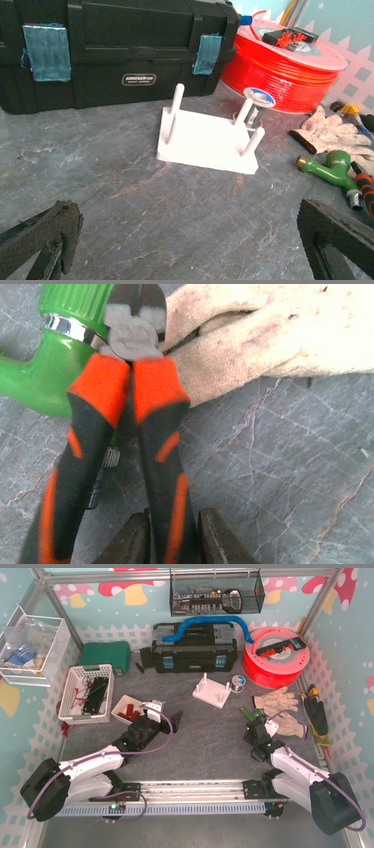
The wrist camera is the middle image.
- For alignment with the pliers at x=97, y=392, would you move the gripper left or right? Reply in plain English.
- To center on the pliers at x=97, y=392, the arm must translate left.
